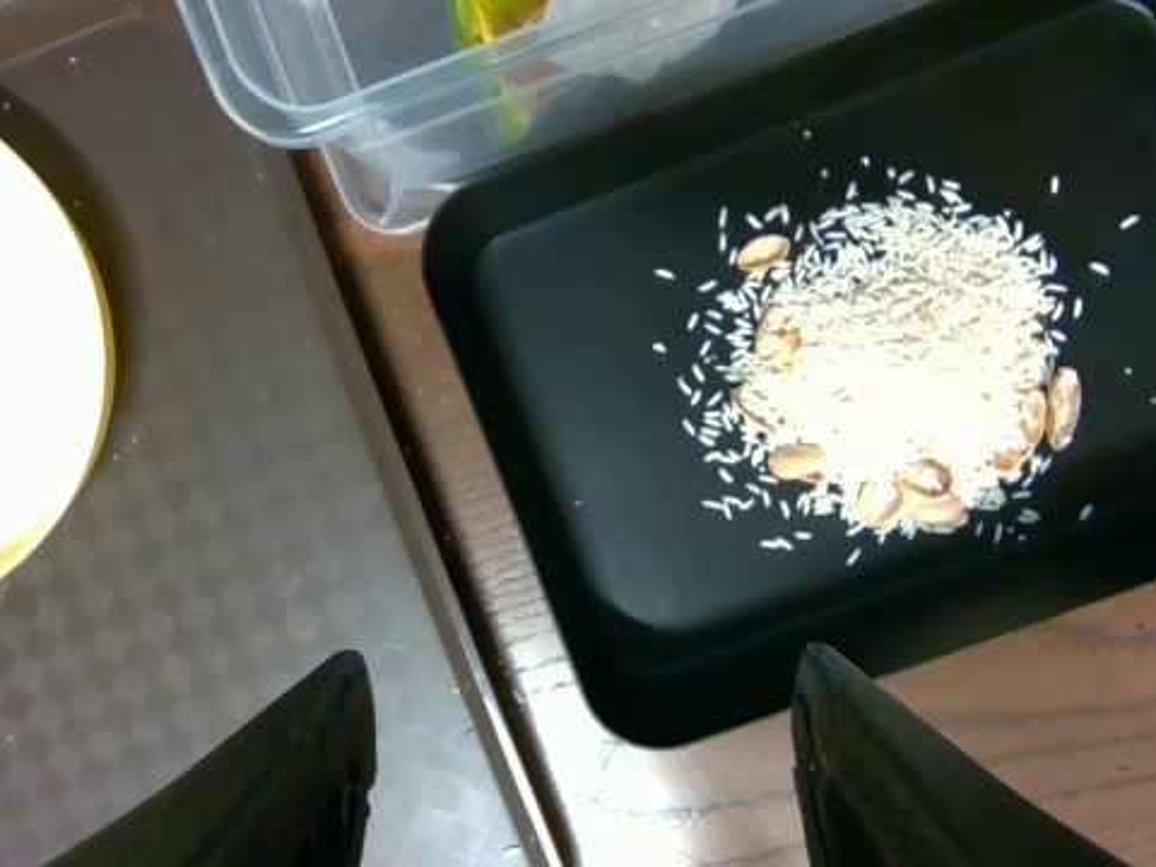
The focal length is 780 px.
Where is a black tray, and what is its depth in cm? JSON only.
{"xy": [995, 95], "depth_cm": 26.5}
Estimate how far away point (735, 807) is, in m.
0.29
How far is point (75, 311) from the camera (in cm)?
27.7
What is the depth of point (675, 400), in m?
0.28
